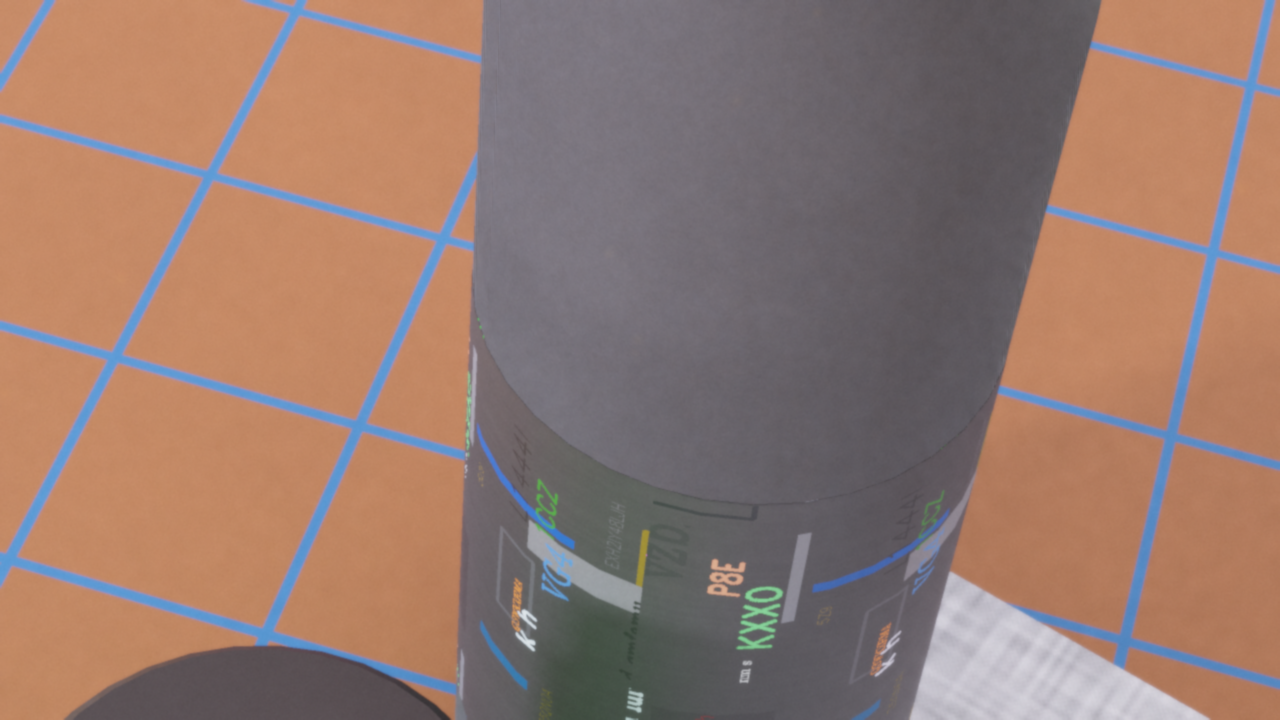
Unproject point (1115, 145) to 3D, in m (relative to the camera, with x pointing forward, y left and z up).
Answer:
(0.720, -0.115, 0.052)

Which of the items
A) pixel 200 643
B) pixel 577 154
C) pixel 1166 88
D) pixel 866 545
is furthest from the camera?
pixel 1166 88

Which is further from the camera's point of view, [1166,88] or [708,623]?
[1166,88]

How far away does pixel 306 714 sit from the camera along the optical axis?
1.458 ft

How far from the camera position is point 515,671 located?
0.521 meters

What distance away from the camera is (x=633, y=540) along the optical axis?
0.468 metres

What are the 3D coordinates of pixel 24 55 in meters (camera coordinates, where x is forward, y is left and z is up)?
(0.713, 0.148, 0.073)

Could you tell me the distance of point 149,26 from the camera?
72.2cm

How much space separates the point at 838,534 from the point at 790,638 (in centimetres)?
2.9

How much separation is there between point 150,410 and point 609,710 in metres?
0.181

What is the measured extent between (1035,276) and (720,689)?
22.4 centimetres

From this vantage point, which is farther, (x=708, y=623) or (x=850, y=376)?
(x=708, y=623)

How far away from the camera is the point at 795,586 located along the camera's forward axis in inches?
18.67

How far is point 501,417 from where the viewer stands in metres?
0.475

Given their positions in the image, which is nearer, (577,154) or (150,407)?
(577,154)

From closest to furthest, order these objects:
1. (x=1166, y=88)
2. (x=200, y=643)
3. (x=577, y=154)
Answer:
(x=577, y=154)
(x=200, y=643)
(x=1166, y=88)

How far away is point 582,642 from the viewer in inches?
19.58

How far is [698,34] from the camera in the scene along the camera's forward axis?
0.389 metres

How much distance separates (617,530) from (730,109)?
3.87 inches

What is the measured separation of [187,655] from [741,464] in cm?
8.9

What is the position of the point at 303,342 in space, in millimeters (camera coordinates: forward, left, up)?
(665, 75, 4)

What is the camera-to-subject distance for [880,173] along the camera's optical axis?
1.303ft
